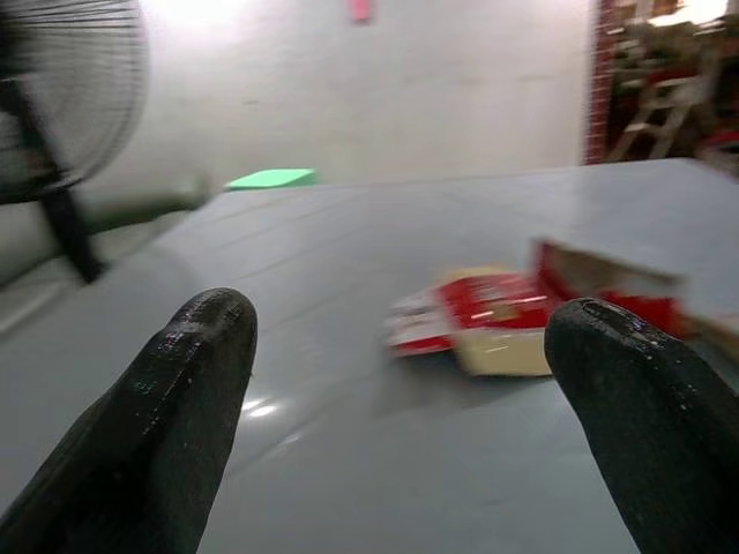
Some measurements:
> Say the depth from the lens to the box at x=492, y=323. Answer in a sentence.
The depth of the box at x=492, y=323 is 0.318 m.
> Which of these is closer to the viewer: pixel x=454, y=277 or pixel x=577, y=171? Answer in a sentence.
Of pixel x=454, y=277 and pixel x=577, y=171, nearest the camera position is pixel x=454, y=277.
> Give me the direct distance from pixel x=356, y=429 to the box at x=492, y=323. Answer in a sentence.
The vector from pixel x=356, y=429 to the box at x=492, y=323 has a length of 0.119 m.
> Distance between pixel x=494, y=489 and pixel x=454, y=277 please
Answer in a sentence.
The distance of pixel x=494, y=489 from pixel x=454, y=277 is about 0.228 m.
